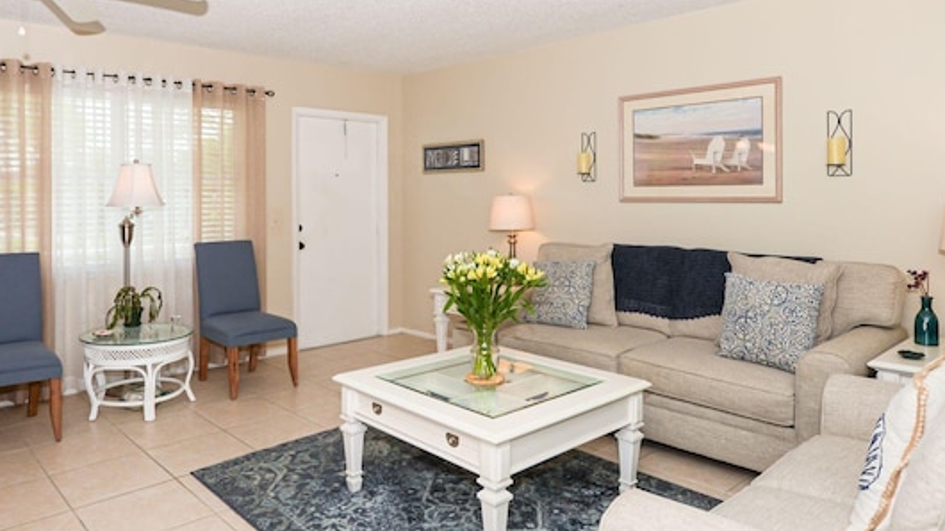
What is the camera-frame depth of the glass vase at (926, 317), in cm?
302.1
